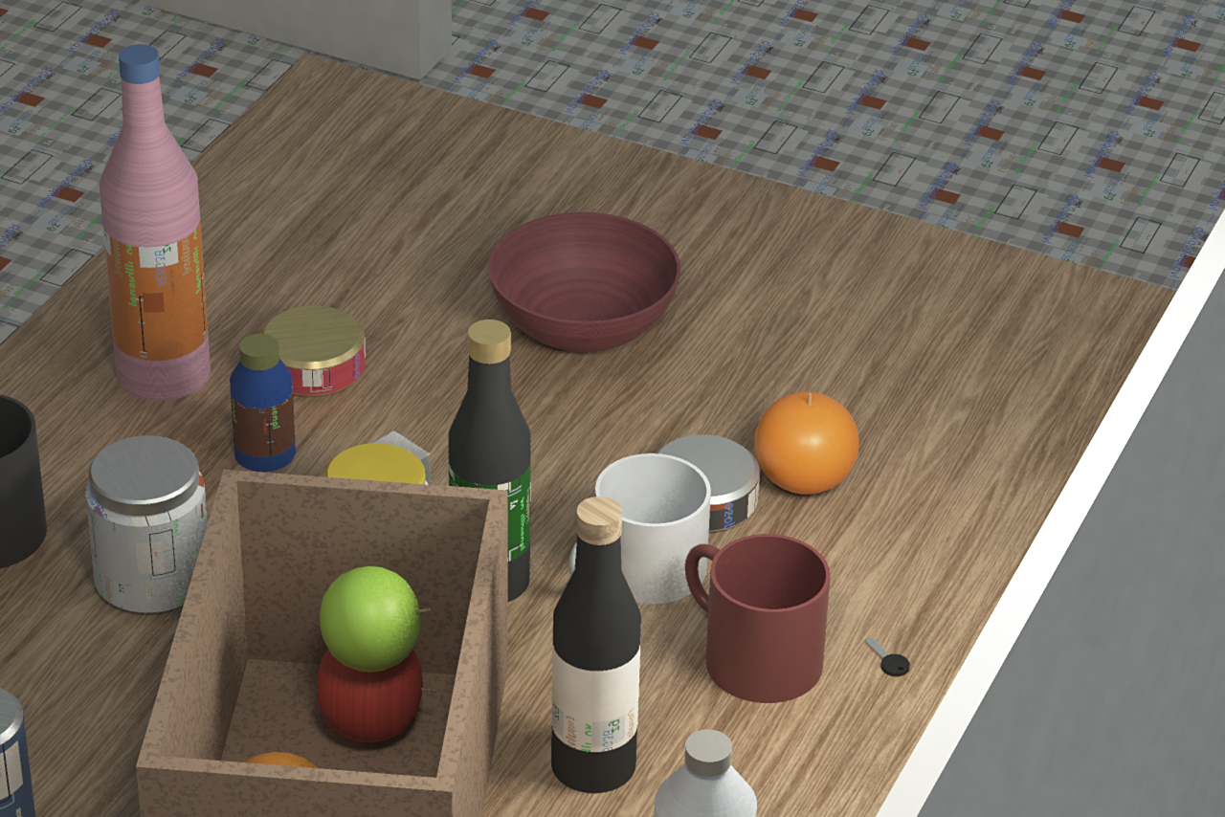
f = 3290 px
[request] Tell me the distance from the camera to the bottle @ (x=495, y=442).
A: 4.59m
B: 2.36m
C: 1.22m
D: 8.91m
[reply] B: 2.36m
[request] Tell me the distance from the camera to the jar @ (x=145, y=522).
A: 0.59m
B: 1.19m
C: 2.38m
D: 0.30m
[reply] C: 2.38m
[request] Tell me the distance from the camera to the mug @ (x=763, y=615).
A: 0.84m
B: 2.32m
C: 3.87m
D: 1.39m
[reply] B: 2.32m
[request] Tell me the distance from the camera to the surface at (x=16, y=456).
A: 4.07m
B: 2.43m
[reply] B: 2.43m
